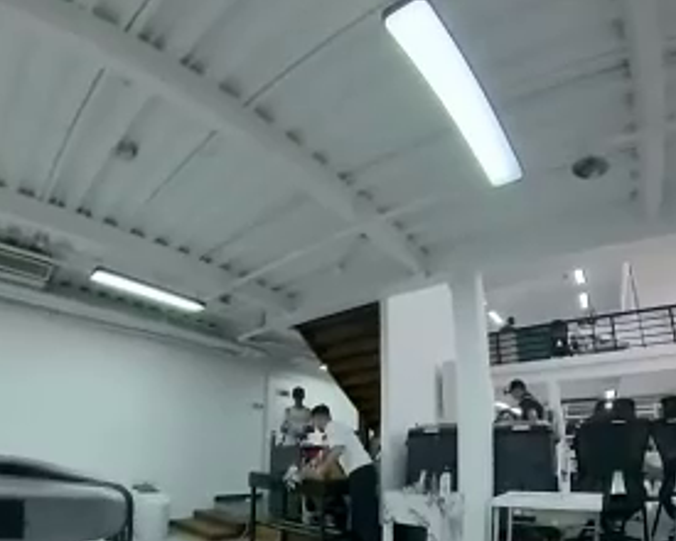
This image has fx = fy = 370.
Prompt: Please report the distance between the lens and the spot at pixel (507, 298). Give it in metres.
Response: Maybe 8.705m.

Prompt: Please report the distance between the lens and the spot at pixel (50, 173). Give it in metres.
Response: Maybe 2.556m.

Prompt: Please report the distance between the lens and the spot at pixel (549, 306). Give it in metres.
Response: Maybe 8.647m.

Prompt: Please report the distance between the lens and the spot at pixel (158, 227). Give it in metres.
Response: Maybe 3.375m.

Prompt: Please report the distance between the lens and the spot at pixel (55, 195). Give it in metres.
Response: Maybe 2.777m.

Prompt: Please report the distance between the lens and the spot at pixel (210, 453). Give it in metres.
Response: Maybe 4.969m.

